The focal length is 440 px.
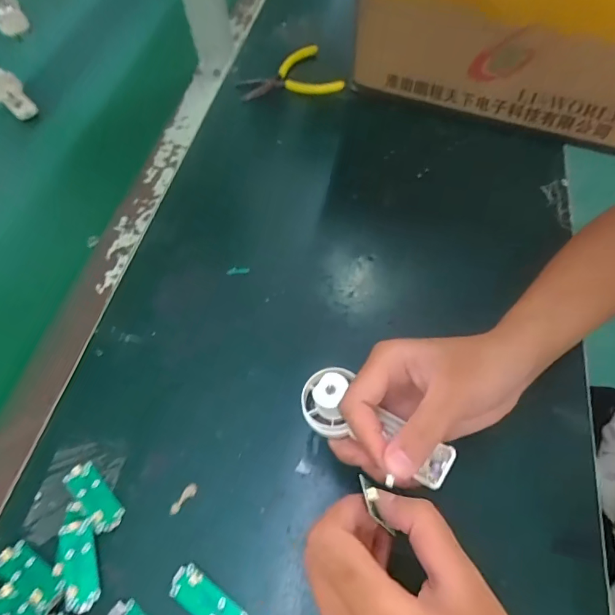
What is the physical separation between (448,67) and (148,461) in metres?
0.45

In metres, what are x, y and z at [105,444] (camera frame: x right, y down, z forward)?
(-0.150, 0.102, 0.328)

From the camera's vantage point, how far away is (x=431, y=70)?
17.65 inches

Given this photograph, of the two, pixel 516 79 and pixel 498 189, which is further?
pixel 498 189

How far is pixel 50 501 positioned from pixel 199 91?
45.9 cm

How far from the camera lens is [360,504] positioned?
213 mm

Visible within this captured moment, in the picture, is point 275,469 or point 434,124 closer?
point 275,469

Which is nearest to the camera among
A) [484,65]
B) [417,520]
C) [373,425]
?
[417,520]

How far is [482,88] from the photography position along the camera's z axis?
0.45 m

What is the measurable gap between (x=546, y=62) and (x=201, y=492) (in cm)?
46.7

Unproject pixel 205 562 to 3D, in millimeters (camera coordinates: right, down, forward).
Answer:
(-66, 165, 286)

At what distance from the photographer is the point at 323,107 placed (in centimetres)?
52.0

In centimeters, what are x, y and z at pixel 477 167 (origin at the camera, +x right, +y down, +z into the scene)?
(18.2, -15.0, 47.1)

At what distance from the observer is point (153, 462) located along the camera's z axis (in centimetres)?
31.9

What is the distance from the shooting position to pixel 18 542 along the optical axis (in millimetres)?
294

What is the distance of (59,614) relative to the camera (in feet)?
0.88

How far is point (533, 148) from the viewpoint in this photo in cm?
45.7

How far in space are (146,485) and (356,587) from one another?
19.3 centimetres

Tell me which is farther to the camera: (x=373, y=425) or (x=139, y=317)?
(x=139, y=317)

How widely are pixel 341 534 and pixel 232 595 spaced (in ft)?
0.45

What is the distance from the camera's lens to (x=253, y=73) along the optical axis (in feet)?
1.76

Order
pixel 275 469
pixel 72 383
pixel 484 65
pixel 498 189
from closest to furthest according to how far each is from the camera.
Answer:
1. pixel 275 469
2. pixel 72 383
3. pixel 484 65
4. pixel 498 189

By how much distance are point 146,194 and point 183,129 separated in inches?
4.07
